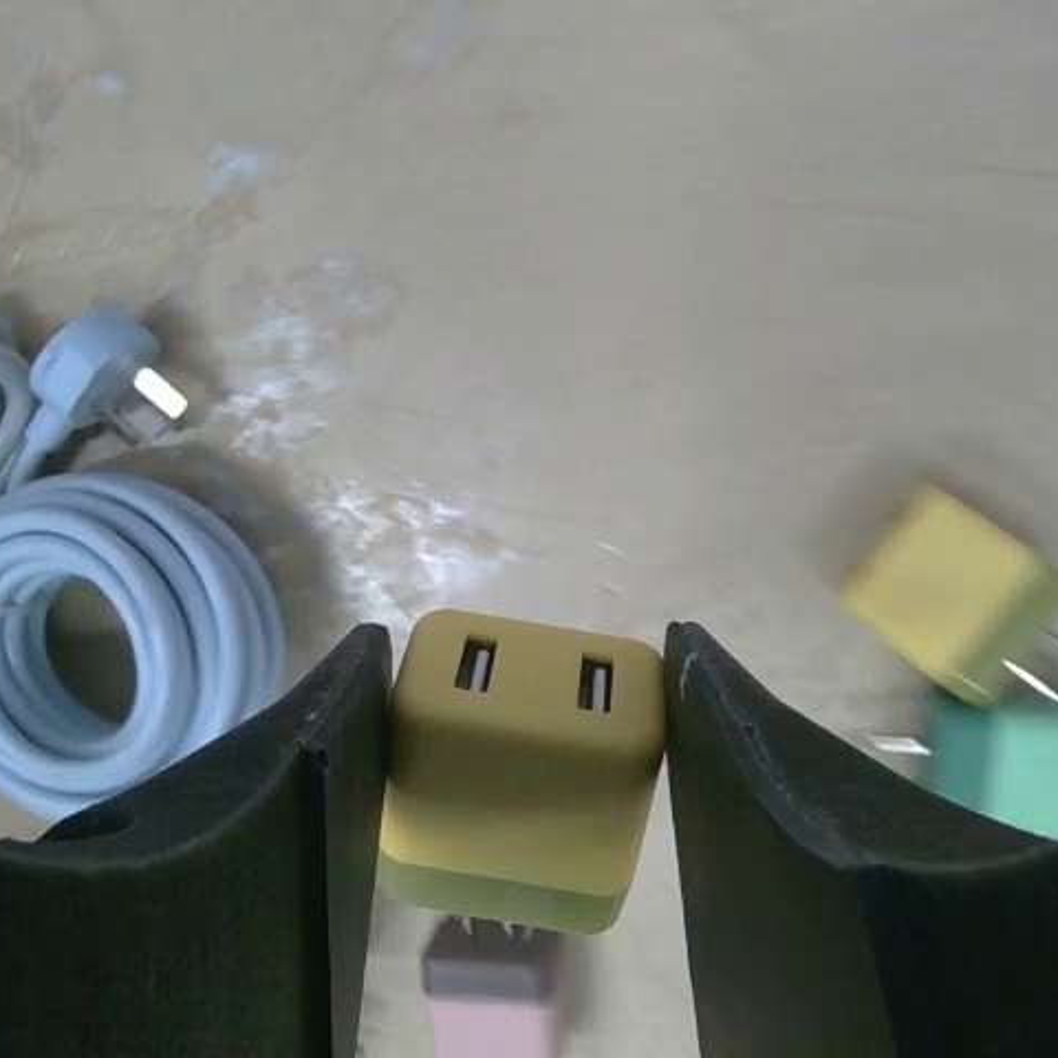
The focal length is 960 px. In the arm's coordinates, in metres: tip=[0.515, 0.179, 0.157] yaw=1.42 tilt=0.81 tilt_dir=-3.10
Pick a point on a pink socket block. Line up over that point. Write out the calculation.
Pink socket block: pixel (472, 1019)
Going straight down, the gripper lands at: (529, 642)
Offset right in the image ≈ -0.042 m
Offset up in the image ≈ -0.142 m
Image right, in the arm's axes = (cos(yaw), sin(yaw)) = (cos(1.42), sin(1.42)) = (0.150, 0.989)
Image up, in the arm's axes = (-sin(yaw), cos(yaw)) = (-0.989, 0.150)
Move = offset right · image right + offset up · image up = -0.042 · (0.150, 0.989) + (-0.142) · (-0.989, 0.150) = (0.134, -0.063) m
New position = tip + move = (0.515, 0.179) + (0.134, -0.063) = (0.649, 0.116) m
Length of the move = √(0.134² + (-0.063)²) = 0.148 m
Lined up already (within 0.02 m)? 0.148 ≥ 0.02, so no
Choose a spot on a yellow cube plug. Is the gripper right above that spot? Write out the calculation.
Yellow cube plug: pixel (959, 596)
Going straight down, the gripper lands at: (529, 642)
Offset right in the image ≈ 0.089 m
Offset up in the image ≈ -0.008 m (measured parallel to the ground, though from here the point appears above the landing spot)
Image right, in the arm's axes = (cos(yaw), sin(yaw)) = (cos(1.42), sin(1.42)) = (0.150, 0.989)
Image up, in the arm's axes = (-sin(yaw), cos(yaw)) = (-0.989, 0.150)
Move = offset right · image right + offset up · image up = 0.089 · (0.150, 0.989) + (-0.008) · (-0.989, 0.150) = (0.021, 0.087) m
New position = tip + move = (0.515, 0.179) + (0.021, 0.087) = (0.536, 0.266) m
Length of the move = √(0.021² + 0.087²) = 0.089 m
Lined up (within 0.02 m)? 0.089 ≥ 0.02, so no
